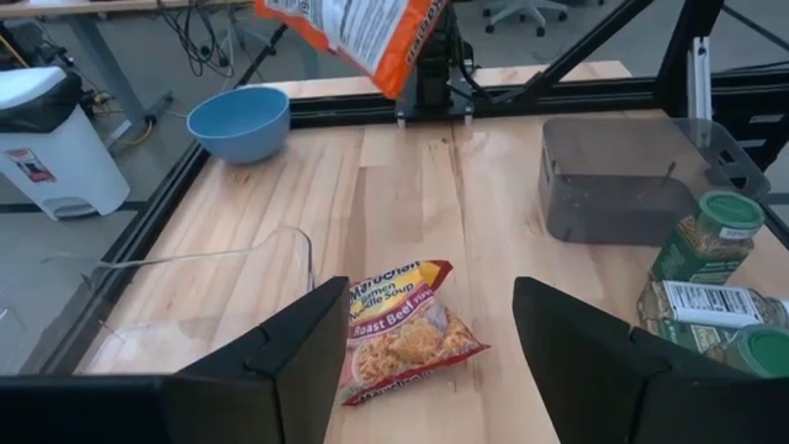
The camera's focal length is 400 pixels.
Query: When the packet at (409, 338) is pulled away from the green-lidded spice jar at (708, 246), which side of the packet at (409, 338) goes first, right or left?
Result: left
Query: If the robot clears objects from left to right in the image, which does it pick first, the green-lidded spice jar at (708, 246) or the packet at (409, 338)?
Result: the packet
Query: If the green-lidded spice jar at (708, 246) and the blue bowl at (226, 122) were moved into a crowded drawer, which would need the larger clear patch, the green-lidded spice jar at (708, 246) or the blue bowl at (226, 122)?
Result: the blue bowl
